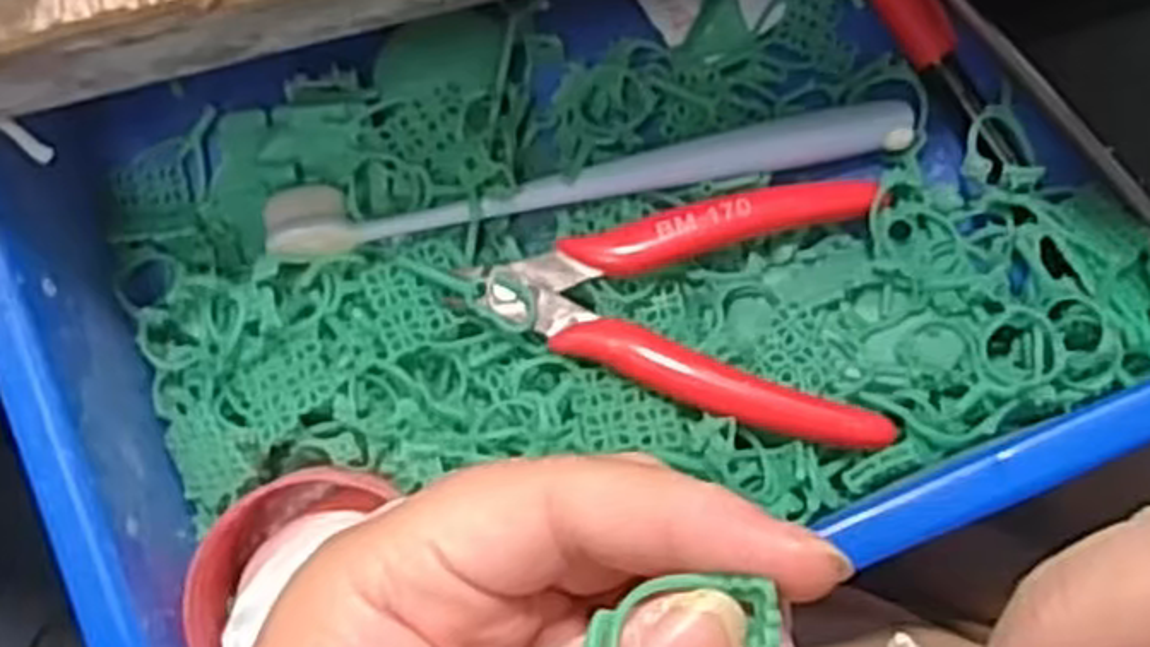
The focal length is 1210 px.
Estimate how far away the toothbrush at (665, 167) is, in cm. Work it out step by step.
Edges: (266, 229), (916, 130)
True span across the view: about 18.4 cm
Span in pixels = sqrt((916 - 266)^2 + (229 - 130)^2) = 657 px
Distance from the camera = focal length * true span / span in pixels = 1210 * 18.4 / 657 = 33.9 cm
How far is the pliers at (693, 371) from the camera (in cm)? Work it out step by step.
Edges: (484, 277), (895, 440)
True span across the view: about 12.1 cm
Span in pixels = sqrt((895 - 484)^2 + (440 - 277)^2) = 442 px
Distance from the camera = focal length * true span / span in pixels = 1210 * 12.1 / 442 = 33.1 cm
